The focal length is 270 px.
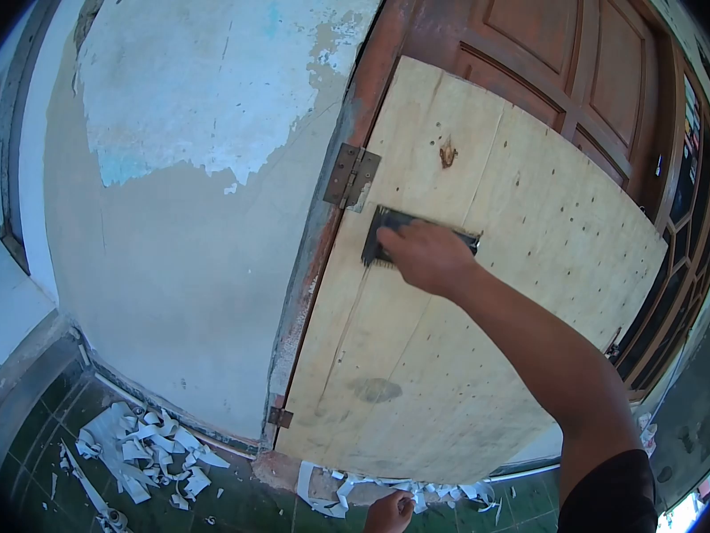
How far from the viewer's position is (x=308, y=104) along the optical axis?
13.29 inches

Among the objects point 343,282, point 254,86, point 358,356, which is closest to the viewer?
point 254,86

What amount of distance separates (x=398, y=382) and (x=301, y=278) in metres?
0.309

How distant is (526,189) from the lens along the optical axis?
0.375 m

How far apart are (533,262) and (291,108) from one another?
476mm

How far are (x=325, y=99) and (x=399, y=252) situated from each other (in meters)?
0.241

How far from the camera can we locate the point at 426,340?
1.651 ft

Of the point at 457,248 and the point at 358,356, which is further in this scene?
the point at 358,356

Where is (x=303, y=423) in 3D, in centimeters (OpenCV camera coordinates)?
(-14.3, 43.2, 65.7)

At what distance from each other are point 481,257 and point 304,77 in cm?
39.8

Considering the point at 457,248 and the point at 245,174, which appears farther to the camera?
the point at 245,174

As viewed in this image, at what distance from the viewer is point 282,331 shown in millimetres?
525

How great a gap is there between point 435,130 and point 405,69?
0.108 m

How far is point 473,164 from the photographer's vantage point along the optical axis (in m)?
0.373

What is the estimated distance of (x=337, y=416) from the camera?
624 millimetres

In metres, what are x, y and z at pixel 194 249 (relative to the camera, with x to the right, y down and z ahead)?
(-0.285, -0.032, 0.426)

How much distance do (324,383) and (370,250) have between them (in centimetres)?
34.2

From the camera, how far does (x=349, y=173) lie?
40.0cm

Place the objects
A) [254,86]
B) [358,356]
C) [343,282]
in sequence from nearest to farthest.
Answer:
[254,86] → [343,282] → [358,356]

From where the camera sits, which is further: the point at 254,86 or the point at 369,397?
the point at 369,397

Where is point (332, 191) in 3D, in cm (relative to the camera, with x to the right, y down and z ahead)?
(-3.5, -11.6, 41.3)

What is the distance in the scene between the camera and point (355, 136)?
1.239 feet

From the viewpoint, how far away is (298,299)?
494 mm
